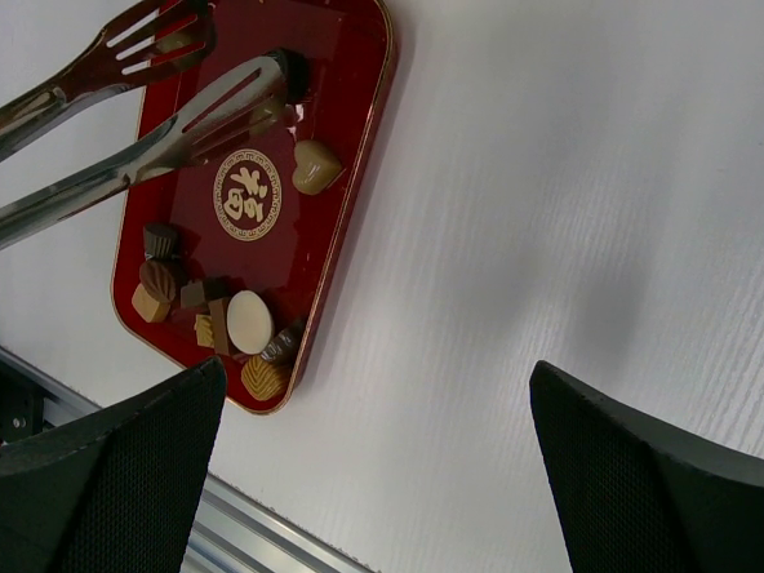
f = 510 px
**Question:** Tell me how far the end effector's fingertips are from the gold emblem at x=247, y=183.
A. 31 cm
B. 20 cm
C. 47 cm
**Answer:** B.

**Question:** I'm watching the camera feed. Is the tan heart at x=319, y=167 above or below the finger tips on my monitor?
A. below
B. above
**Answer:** B.

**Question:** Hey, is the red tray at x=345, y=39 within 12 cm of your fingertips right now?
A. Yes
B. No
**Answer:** B.

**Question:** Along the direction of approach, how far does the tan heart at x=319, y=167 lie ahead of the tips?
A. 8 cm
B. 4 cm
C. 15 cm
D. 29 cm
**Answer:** C.

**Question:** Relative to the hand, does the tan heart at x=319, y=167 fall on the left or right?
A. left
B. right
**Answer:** A.

